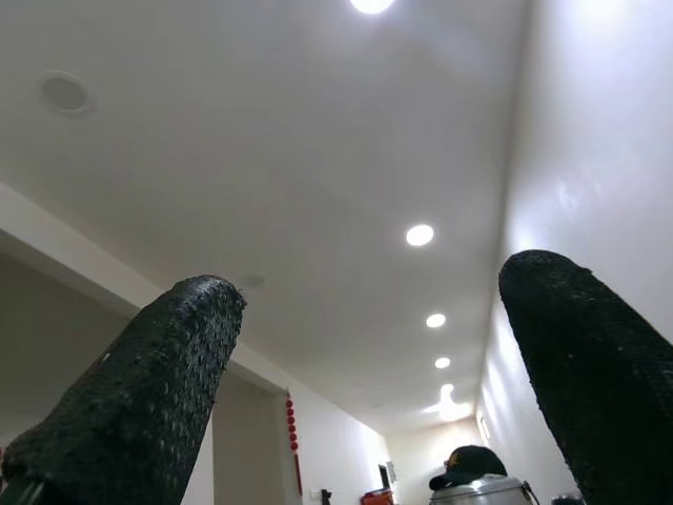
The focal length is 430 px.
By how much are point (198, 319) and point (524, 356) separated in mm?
66

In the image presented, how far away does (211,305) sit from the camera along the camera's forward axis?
0.278 feet

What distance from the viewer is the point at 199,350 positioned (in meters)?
0.076

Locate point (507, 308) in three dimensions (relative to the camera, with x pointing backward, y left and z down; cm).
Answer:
(-9.9, -3.8, 1.3)

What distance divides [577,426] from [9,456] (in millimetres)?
84

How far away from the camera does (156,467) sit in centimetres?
6.0

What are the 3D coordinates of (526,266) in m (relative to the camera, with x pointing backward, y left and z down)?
(-0.090, -0.038, 0.003)

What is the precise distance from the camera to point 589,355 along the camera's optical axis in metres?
0.068

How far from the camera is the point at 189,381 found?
0.071 metres

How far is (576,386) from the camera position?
71 mm

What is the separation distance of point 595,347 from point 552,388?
0.66 inches

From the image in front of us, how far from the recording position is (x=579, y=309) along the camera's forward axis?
0.072 meters

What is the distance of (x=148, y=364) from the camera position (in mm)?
63

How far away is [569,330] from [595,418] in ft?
0.046

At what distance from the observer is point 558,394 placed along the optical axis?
0.077 meters

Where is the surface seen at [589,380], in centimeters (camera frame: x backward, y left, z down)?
(-6.8, -3.9, 2.0)

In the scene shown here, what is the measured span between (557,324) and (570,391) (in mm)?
11
